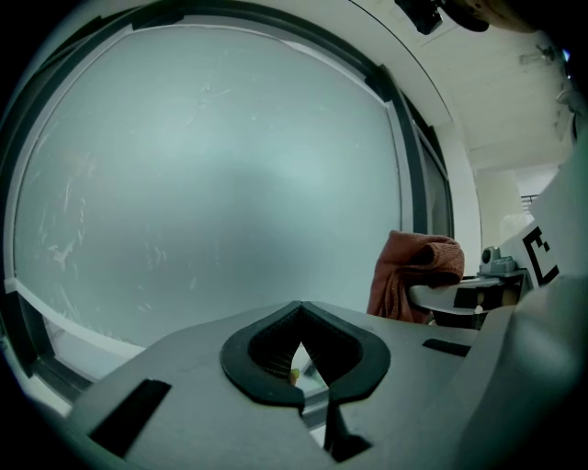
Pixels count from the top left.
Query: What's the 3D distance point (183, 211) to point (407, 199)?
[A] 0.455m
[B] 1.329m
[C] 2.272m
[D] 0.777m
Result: [D] 0.777m
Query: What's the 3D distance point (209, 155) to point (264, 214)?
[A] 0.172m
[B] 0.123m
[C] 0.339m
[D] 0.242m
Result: [A] 0.172m
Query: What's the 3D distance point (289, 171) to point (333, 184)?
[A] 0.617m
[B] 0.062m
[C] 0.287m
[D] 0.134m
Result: [D] 0.134m
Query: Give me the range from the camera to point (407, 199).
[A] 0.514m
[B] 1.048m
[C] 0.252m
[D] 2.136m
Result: [A] 0.514m
